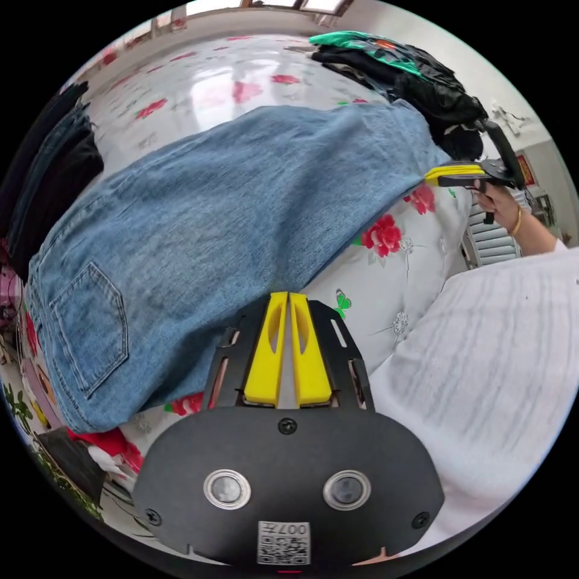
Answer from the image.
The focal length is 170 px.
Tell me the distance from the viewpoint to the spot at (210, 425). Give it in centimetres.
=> 4.3
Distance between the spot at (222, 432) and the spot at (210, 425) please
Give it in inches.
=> 0.2
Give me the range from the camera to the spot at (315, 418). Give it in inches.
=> 1.9
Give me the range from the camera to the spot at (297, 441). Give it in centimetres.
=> 4.1
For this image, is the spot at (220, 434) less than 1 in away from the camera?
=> No.
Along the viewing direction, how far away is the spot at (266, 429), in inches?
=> 1.7
